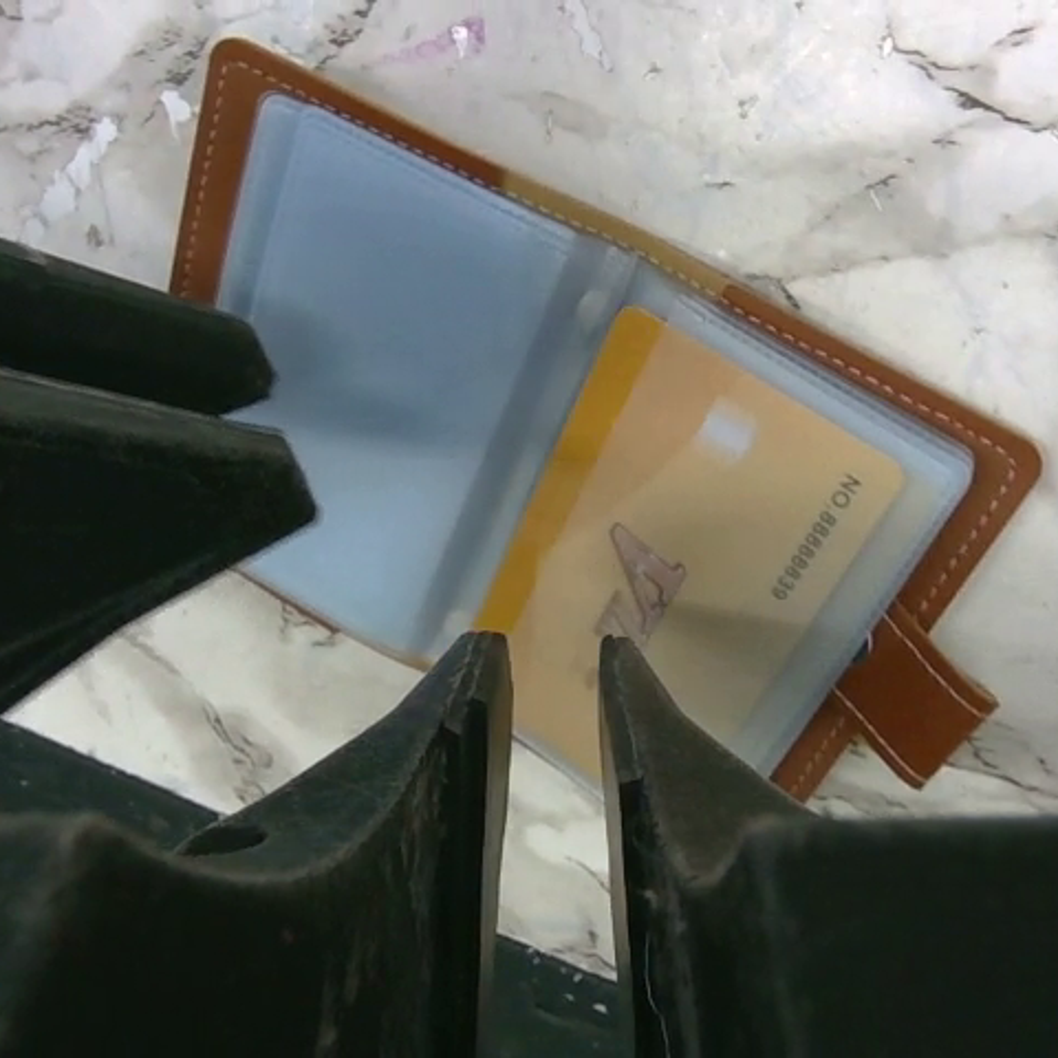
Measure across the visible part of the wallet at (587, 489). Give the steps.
Actual span ≈ 18.5 cm
Opposite edges: (175, 266), (993, 709)
Span in the image = √((993 - 175)² + (709 - 266)²) = 930 px
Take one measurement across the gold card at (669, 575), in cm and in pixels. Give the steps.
Actual span ≈ 5.6 cm
Opposite edges: (534, 494), (795, 651)
Span in the image = √((795 - 534)² + (651 - 494)²) = 305 px
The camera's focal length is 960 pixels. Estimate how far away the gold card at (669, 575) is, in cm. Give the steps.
Distance from the camera = focal length × actual span / span in the image = 960 × 5.6 / 305 = 17.6 cm
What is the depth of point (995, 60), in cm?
13.8
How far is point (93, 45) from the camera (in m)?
0.198
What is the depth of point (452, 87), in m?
0.171
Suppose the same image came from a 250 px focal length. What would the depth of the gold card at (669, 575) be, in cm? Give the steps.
Distance from the camera = focal length × actual span / span in the image = 250 × 5.6 / 305 = 4.6 cm
